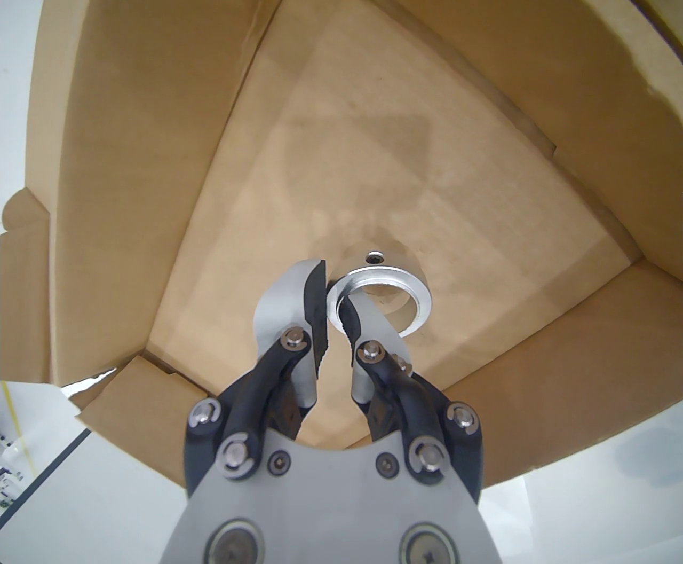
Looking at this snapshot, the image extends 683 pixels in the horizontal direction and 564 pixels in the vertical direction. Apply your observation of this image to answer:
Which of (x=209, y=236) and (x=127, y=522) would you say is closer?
(x=209, y=236)

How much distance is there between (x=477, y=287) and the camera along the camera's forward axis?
0.136 meters

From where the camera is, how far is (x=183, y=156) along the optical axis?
122mm

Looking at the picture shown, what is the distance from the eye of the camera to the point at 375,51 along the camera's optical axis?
10.1cm

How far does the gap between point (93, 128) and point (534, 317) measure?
0.219 meters

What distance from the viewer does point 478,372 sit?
159 mm

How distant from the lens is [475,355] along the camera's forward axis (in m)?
0.155

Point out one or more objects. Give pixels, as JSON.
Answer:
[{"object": "metal collar ring", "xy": [406, 281]}]

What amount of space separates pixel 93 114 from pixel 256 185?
7.1cm

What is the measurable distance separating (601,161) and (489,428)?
0.431 ft

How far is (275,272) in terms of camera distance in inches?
6.33

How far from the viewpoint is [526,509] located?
0.225 metres

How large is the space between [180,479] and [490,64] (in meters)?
0.312

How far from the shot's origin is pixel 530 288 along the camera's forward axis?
130 millimetres

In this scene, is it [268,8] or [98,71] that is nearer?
[98,71]

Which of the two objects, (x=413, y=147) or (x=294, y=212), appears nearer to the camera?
(x=413, y=147)

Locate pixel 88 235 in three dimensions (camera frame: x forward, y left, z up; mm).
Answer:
(115, 116, 24)

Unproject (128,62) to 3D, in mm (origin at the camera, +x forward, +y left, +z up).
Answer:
(79, 70, 76)
